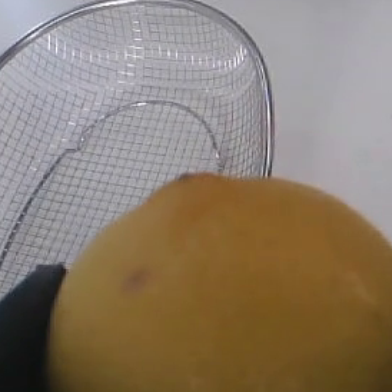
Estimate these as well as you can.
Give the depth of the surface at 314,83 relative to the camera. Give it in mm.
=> The depth is 473 mm.
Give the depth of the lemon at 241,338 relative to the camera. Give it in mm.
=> The depth is 85 mm.
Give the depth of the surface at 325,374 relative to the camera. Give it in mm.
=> The depth is 84 mm.
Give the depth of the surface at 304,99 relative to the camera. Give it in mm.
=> The depth is 467 mm.
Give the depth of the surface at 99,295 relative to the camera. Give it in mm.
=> The depth is 95 mm.
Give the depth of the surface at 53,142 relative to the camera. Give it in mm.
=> The depth is 476 mm.
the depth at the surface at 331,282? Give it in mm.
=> About 89 mm.
